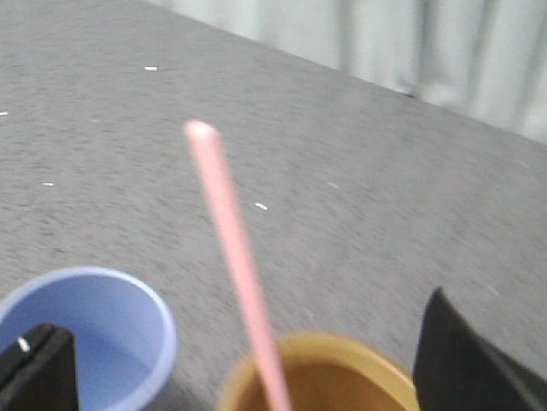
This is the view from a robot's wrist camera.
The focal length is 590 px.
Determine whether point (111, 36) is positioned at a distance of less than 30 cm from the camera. No
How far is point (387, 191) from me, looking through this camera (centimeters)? 53.2 cm
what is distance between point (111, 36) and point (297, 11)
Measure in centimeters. 22.1 cm
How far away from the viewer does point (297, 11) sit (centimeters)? 68.4 cm
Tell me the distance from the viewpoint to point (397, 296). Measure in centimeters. 43.8 cm
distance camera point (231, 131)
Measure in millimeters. 572 mm
